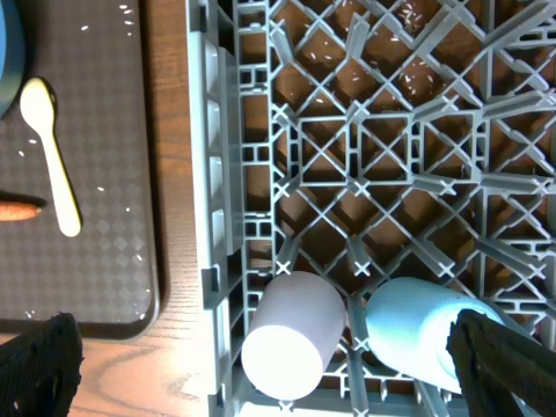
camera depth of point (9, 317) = 40 cm
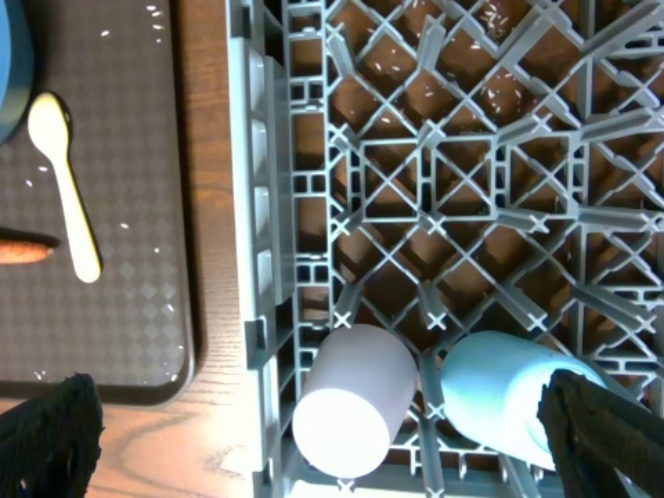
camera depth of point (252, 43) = 26 cm
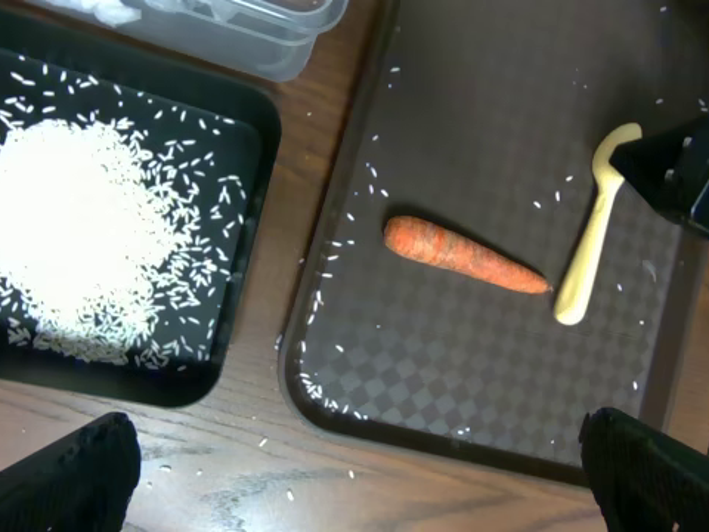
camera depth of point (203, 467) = 30 cm
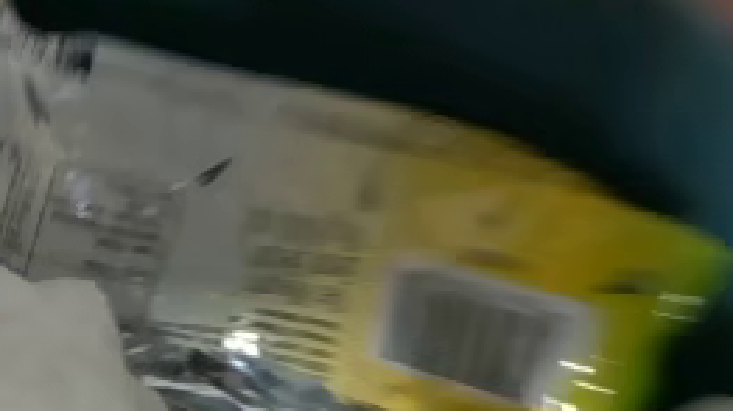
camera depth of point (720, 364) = 15 cm
